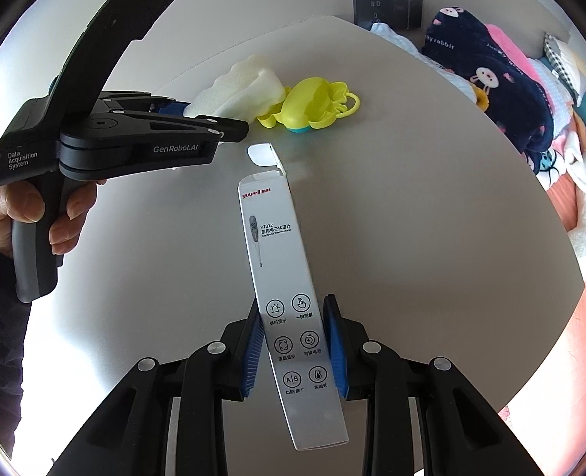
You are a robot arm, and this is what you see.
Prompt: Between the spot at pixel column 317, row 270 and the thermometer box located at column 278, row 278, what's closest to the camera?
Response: The thermometer box located at column 278, row 278.

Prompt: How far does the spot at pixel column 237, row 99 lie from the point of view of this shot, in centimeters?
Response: ~14.9 centimeters.

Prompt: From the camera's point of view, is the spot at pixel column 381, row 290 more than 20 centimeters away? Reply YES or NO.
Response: NO.

